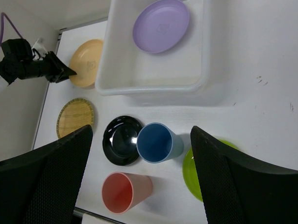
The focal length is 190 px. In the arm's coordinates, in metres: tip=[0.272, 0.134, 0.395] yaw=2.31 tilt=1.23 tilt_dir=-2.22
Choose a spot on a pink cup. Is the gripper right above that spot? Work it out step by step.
Pink cup: at (120, 192)
Going straight down, the gripper lands at: (218, 155)
Error right in the image ≈ -0.230 m
Error up in the image ≈ -0.086 m
Image right, in the arm's axes = (cos(yaw), sin(yaw)) = (cos(2.31), sin(2.31)) = (-0.674, 0.739)
Image up, in the arm's axes = (-sin(yaw), cos(yaw)) = (-0.739, -0.674)
Move = error right · image right + error up · image up = -0.230 · (-0.674, 0.739) + (-0.086) · (-0.739, -0.674) = (0.219, -0.112) m
New position = tip + move = (0.272, 0.134) + (0.219, -0.112) = (0.491, 0.022) m
Length of the move = √(0.219² + (-0.112)²) = 0.246 m
Lined up (within 0.02 m)? 0.246 ≥ 0.02, so no
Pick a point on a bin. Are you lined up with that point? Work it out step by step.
Bin: at (203, 47)
Going straight down, the gripper lands at: (218, 155)
Error right in the image ≈ 0.011 m, after correcting for the viewing angle (in raw pixels, the point is left of the landing spot)
Error up in the image ≈ 0.226 m
Image right, in the arm's axes = (cos(yaw), sin(yaw)) = (cos(2.31), sin(2.31)) = (-0.674, 0.739)
Image up, in the arm's axes = (-sin(yaw), cos(yaw)) = (-0.739, -0.674)
Move = error right · image right + error up · image up = 0.011 · (-0.674, 0.739) + 0.226 · (-0.739, -0.674) = (-0.174, -0.144) m
New position = tip + move = (0.272, 0.134) + (-0.174, -0.144) = (0.098, -0.010) m
Length of the move = √((-0.174)² + (-0.144)²) = 0.226 m
Lined up (within 0.02 m)? 0.226 ≥ 0.02, so no
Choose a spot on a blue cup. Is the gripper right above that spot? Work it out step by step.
Blue cup: at (154, 142)
Going straight down, the gripper lands at: (218, 155)
Error right in the image ≈ -0.141 m
Error up in the image ≈ 0.031 m
Image right, in the arm's axes = (cos(yaw), sin(yaw)) = (cos(2.31), sin(2.31)) = (-0.674, 0.739)
Image up, in the arm's axes = (-sin(yaw), cos(yaw)) = (-0.739, -0.674)
Move = error right · image right + error up · image up = -0.141 · (-0.674, 0.739) + 0.031 · (-0.739, -0.674) = (0.072, -0.125) m
New position = tip + move = (0.272, 0.134) + (0.072, -0.125) = (0.344, 0.009) m
Length of the move = √(0.072² + (-0.125)²) = 0.144 m
Lined up (within 0.02 m)? 0.144 ≥ 0.02, so no
